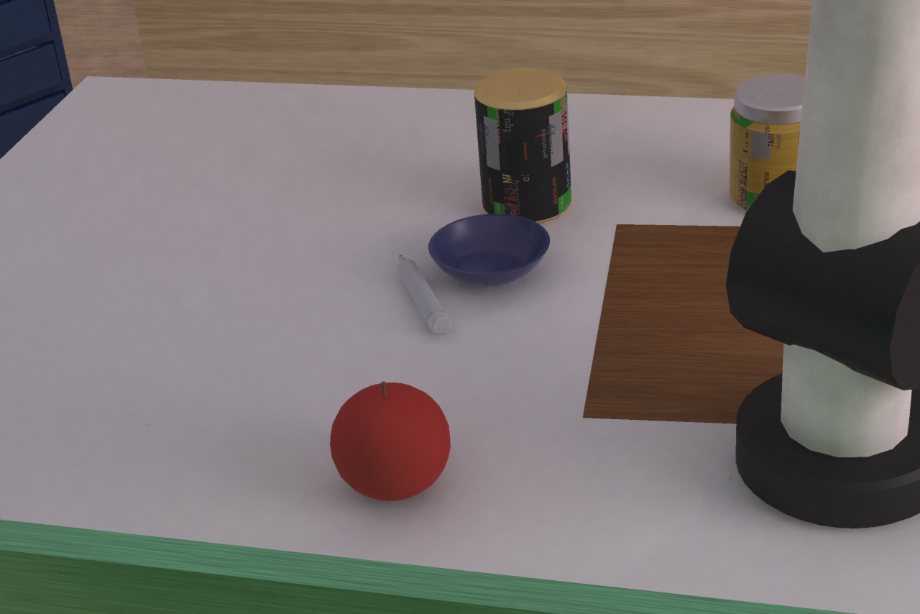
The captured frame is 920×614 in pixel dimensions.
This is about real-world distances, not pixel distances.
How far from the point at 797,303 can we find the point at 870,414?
0.290ft

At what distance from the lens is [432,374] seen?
1146 millimetres

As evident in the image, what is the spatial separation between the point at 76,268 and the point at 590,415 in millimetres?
470

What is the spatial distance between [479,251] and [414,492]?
0.320m

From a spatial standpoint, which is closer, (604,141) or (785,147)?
(785,147)

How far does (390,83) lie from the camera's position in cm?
174.6

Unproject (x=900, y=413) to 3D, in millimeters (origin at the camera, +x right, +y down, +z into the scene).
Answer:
(264, 63, 969)

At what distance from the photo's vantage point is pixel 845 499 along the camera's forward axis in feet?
3.138

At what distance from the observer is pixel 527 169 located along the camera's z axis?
4.228 feet

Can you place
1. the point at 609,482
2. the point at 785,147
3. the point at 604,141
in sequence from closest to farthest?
the point at 609,482 → the point at 785,147 → the point at 604,141

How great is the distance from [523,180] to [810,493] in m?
0.424

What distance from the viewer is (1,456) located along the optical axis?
1.100 meters

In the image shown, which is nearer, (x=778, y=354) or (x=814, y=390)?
(x=814, y=390)

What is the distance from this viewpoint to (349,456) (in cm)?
99.4

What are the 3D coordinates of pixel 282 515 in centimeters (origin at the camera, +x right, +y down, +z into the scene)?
(-11.2, 13.2, 102.2)

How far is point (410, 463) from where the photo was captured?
3.243 feet

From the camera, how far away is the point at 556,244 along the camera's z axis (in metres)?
1.291
